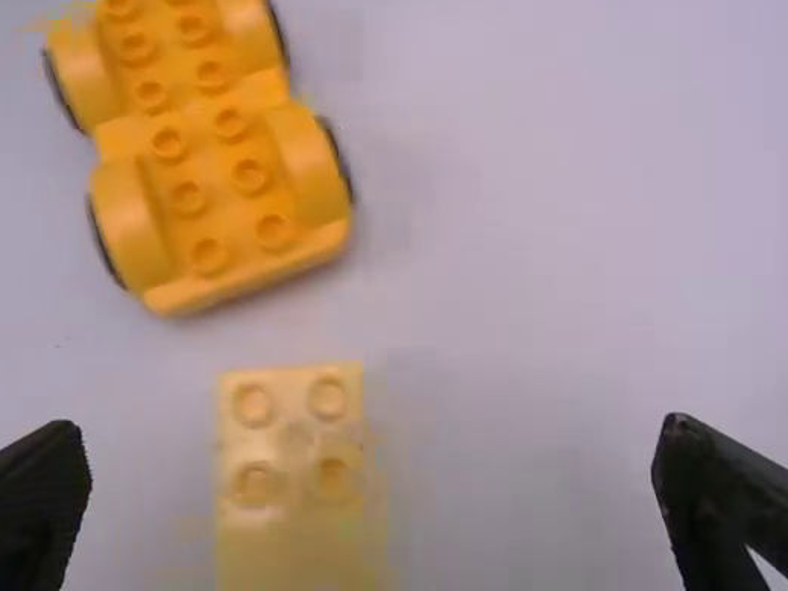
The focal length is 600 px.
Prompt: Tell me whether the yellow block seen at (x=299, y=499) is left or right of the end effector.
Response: Hmm, left.

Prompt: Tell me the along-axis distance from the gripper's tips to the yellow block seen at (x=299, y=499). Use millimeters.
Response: Approx. 15 millimeters.

